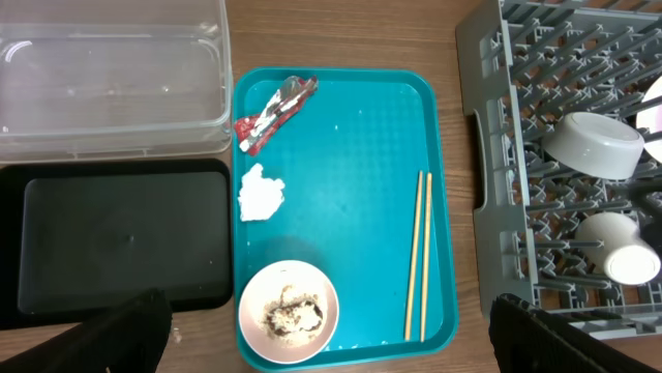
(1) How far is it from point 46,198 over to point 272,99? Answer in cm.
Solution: ~31.4 centimeters
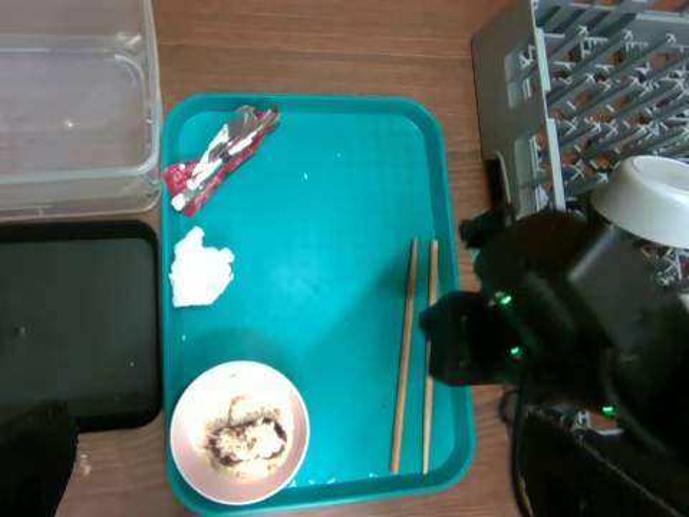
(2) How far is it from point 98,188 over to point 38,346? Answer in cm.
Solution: ~16.3 centimeters
